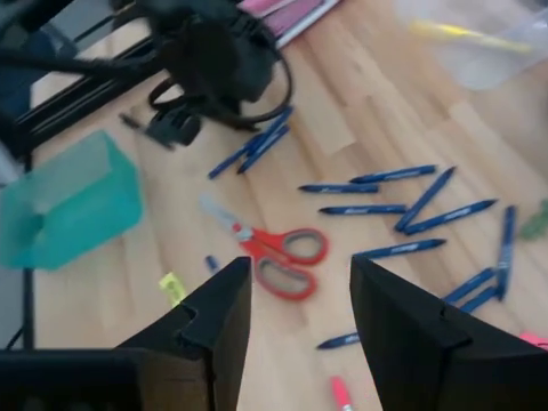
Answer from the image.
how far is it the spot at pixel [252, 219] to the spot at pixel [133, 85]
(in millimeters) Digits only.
348
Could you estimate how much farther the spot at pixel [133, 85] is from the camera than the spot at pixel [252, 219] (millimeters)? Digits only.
180
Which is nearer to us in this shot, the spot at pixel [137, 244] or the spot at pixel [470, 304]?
spot at pixel [470, 304]
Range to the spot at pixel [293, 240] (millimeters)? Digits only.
396
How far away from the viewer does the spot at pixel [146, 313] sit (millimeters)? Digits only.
417
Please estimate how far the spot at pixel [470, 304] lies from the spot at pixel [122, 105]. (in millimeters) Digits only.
558
